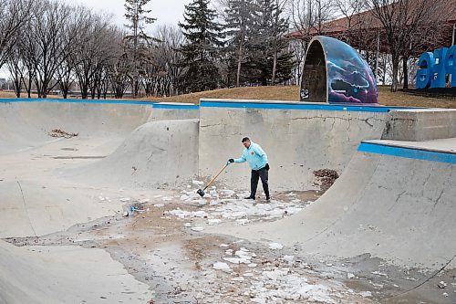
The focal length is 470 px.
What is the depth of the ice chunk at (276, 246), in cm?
757.8
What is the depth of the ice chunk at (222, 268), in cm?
666.4
